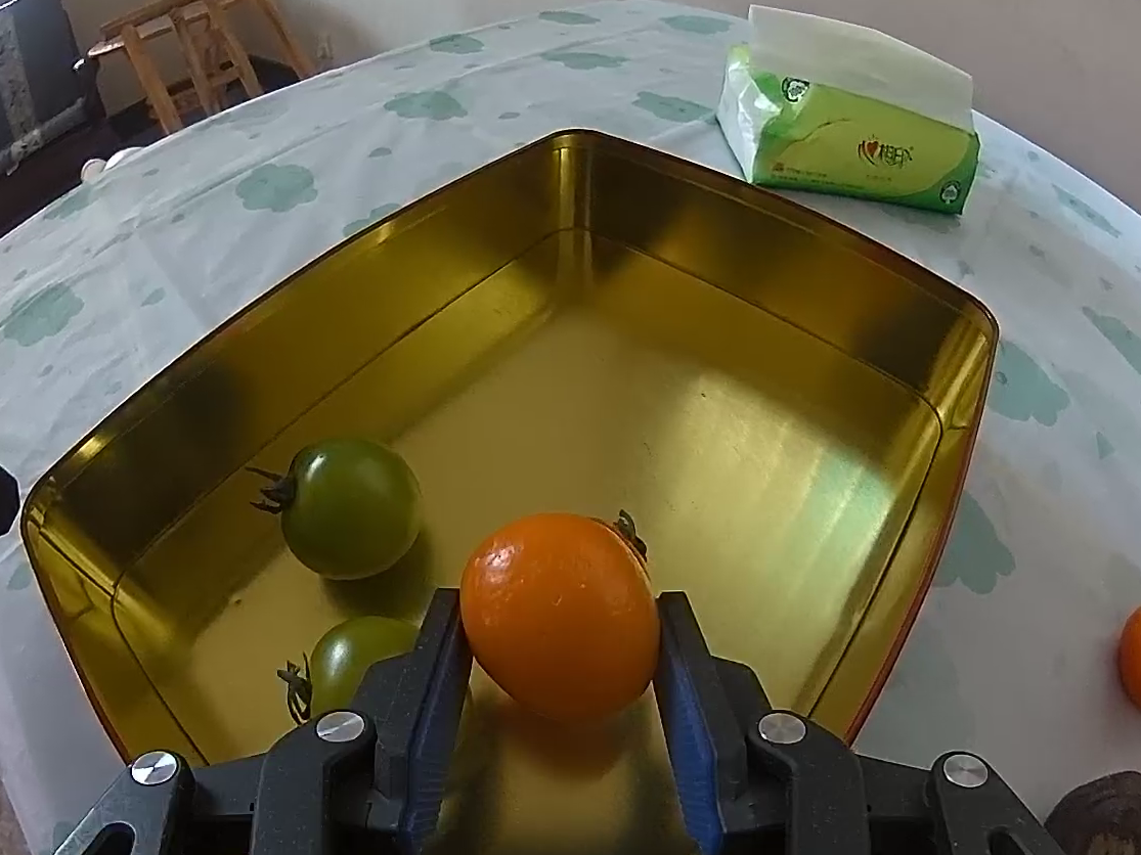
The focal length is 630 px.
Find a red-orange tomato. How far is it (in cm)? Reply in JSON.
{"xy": [562, 621], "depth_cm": 10.1}
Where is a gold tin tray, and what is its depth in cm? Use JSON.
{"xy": [590, 325], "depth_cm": 22.3}
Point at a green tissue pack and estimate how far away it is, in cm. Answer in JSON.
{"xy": [823, 104], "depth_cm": 25.8}
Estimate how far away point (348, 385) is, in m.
0.21
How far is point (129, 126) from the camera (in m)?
1.81
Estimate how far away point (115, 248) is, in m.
0.28
